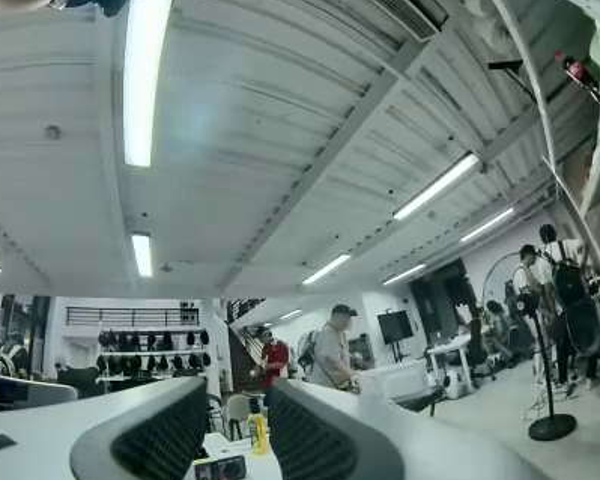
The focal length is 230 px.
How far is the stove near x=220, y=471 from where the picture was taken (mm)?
383 mm
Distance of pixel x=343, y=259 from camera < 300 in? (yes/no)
yes
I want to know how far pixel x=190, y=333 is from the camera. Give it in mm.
3486 mm
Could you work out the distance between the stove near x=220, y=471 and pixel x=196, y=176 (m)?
2.323 m
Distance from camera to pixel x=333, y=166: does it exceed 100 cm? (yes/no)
yes
